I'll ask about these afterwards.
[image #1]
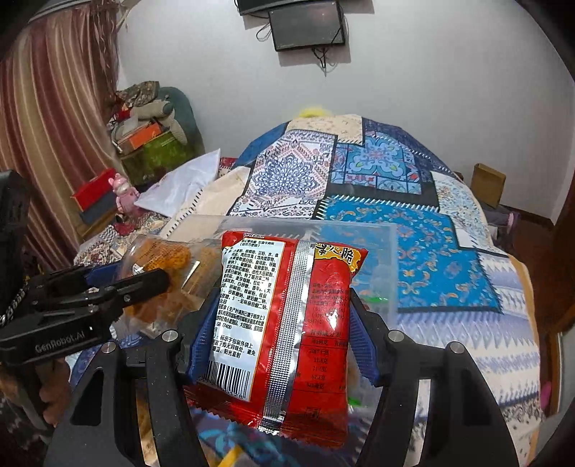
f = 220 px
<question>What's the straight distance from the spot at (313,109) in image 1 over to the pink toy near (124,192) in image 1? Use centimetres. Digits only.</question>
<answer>112.8</answer>
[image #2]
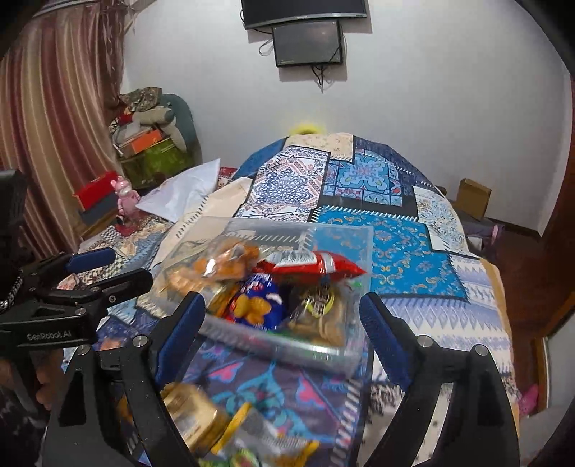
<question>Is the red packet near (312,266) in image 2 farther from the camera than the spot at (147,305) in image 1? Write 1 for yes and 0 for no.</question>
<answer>1</answer>
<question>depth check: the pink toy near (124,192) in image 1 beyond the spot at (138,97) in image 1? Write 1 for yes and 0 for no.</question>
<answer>0</answer>
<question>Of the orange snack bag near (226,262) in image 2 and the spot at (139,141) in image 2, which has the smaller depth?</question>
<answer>orange snack bag near (226,262) in image 2</answer>
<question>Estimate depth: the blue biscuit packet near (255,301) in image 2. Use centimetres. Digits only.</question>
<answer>22.6</answer>
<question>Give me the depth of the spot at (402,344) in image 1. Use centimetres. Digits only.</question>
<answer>6.7</answer>
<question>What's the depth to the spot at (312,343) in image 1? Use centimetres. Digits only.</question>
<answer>8.9</answer>
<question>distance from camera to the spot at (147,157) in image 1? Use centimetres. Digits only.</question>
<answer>122.6</answer>
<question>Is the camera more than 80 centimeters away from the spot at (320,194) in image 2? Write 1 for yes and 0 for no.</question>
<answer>0</answer>
